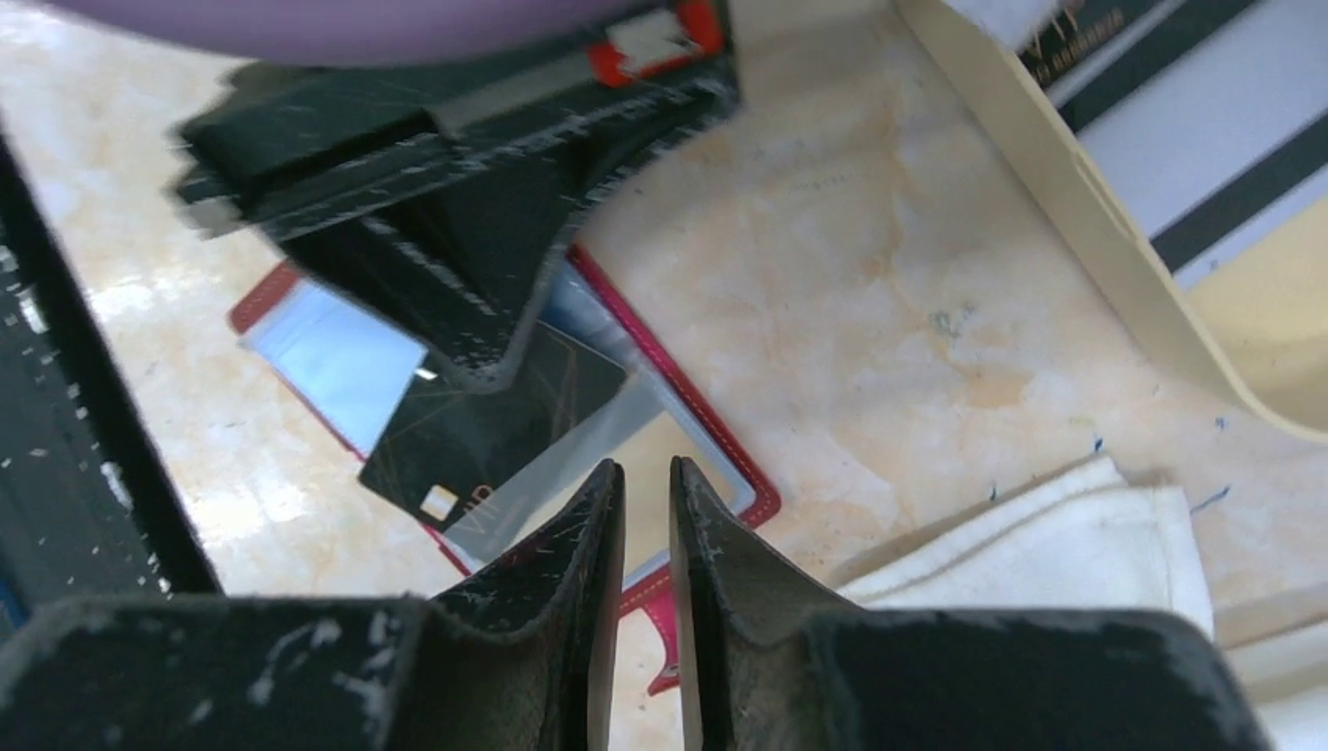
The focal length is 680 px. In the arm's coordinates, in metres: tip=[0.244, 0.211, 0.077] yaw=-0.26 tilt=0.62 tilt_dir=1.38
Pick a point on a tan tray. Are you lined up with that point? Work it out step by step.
Tan tray: pixel (1233, 332)
Where the gripper would land if lowered vertically: (659, 401)
Gap right in the image ≈ 0.167 m
Gap up in the image ≈ 0.024 m
Image right, in the arm's axes = (cos(yaw), sin(yaw)) = (cos(-0.26), sin(-0.26)) = (0.966, -0.257)
Image up, in the arm's axes = (-sin(yaw), cos(yaw)) = (0.257, 0.966)
Move = gap right × image right + gap up × image up = 0.167 × (0.966, -0.257) + 0.024 × (0.257, 0.966) = (0.167, -0.020) m
Target = tip + move = (0.244, 0.211) + (0.167, -0.020) = (0.411, 0.191) m
Length of the move = √(0.167² + (-0.020)²) = 0.168 m
Lined up (within 0.02 m)? 0.168 ≥ 0.02, so no
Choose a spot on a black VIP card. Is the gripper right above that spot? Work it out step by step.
Black VIP card: pixel (458, 441)
Where the gripper would land if lowered vertically: (659, 401)
Gap right in the image ≈ -0.064 m
Gap up in the image ≈ -0.016 m
Image right, in the arm's axes = (cos(yaw), sin(yaw)) = (cos(-0.26), sin(-0.26)) = (0.966, -0.257)
Image up, in the arm's axes = (-sin(yaw), cos(yaw)) = (0.257, 0.966)
Move = gap right × image right + gap up × image up = -0.064 × (0.966, -0.257) + (-0.016) × (0.257, 0.966) = (-0.066, 0.001) m
Target = tip + move = (0.244, 0.211) + (-0.066, 0.001) = (0.178, 0.212) m
Length of the move = √((-0.066)² + 0.001²) = 0.066 m
Lined up (within 0.02 m)? 0.066 ≥ 0.02, so no
